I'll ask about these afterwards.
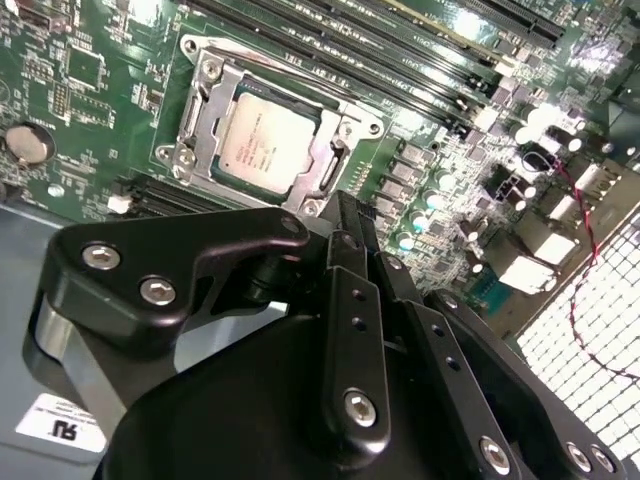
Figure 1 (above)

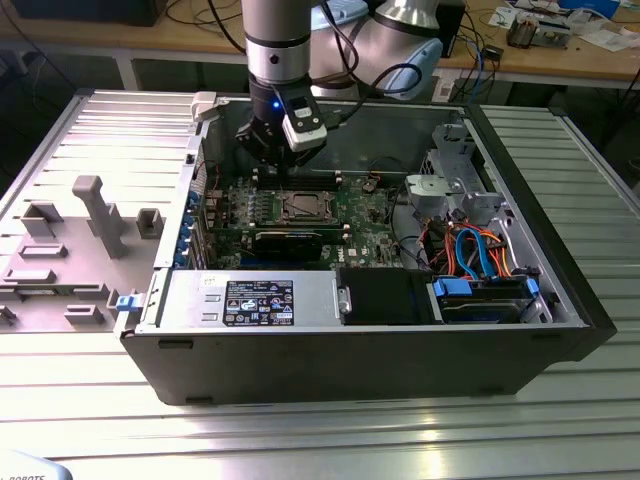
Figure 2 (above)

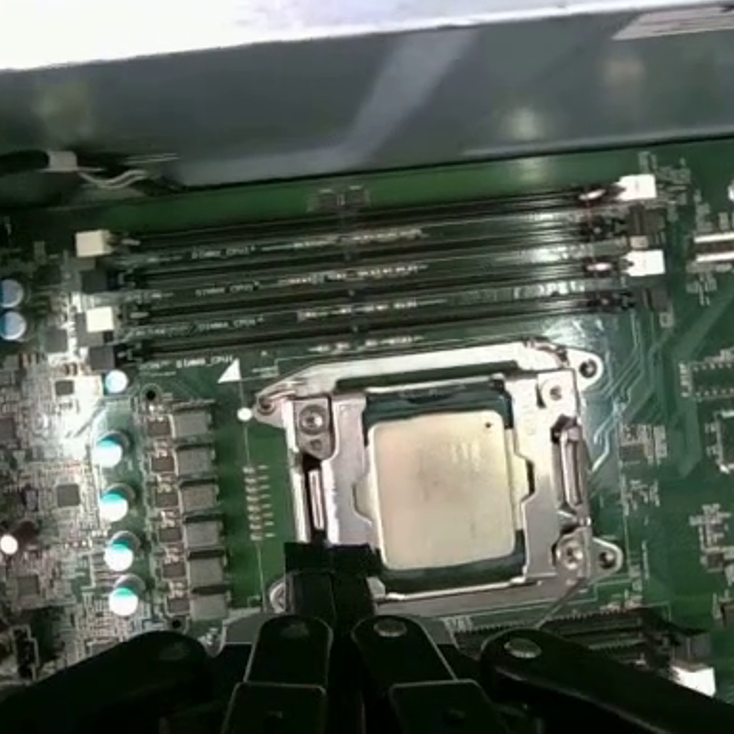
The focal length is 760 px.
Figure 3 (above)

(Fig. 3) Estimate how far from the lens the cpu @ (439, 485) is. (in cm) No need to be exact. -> about 21 centimeters
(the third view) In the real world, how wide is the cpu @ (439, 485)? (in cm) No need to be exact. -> about 4 centimeters
